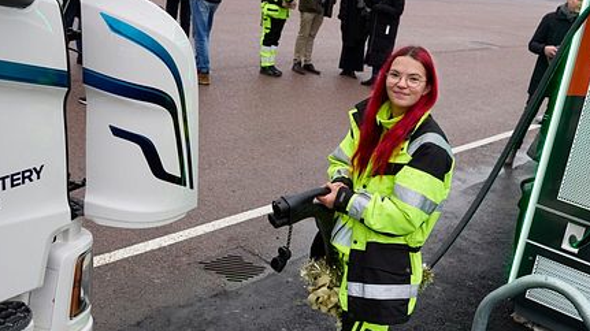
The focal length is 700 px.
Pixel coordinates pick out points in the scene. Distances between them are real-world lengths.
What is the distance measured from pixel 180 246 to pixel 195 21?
4745 millimetres

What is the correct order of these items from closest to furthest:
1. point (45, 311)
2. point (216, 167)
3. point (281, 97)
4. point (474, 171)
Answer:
1. point (45, 311)
2. point (216, 167)
3. point (474, 171)
4. point (281, 97)

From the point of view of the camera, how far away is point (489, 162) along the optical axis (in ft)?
26.7

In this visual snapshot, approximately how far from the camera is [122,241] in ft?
16.2

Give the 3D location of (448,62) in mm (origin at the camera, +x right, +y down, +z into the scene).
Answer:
(3107, -2093, 13988)

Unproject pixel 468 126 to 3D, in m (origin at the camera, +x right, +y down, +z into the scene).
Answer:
(2.43, -0.55, 9.61)

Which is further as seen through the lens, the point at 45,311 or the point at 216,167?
the point at 216,167

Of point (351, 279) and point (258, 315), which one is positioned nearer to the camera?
point (351, 279)

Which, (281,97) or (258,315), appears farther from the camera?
(281,97)

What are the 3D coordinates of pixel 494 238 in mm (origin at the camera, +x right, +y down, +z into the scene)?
(1757, 644, 6016)

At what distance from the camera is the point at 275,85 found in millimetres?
9763

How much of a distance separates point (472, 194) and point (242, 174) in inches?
92.2

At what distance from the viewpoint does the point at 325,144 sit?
767 centimetres

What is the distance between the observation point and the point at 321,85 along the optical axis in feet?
33.9

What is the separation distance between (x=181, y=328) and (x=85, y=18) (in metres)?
2.22

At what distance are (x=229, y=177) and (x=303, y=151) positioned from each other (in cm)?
122

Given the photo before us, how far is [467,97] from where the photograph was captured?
446 inches

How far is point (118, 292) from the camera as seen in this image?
4321 millimetres

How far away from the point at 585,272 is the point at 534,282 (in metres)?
0.49

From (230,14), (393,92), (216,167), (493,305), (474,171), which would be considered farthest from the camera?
(230,14)

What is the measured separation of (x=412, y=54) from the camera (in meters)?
2.80

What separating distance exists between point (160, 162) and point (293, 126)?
18.4 feet

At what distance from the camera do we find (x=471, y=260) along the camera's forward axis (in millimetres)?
5517
